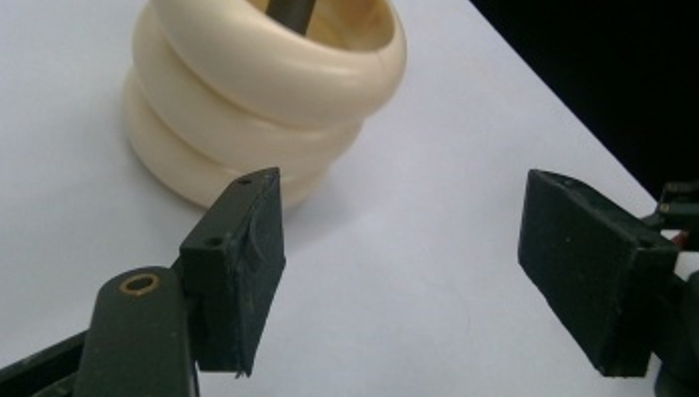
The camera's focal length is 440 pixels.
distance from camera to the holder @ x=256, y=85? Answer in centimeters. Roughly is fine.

15 cm

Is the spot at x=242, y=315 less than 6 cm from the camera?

Nope

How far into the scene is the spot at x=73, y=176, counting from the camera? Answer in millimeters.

183 mm

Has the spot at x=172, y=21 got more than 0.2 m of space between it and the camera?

Nope

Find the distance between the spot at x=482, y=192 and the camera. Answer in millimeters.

328 mm

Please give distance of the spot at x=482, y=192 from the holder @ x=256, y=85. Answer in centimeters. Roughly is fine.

23 cm

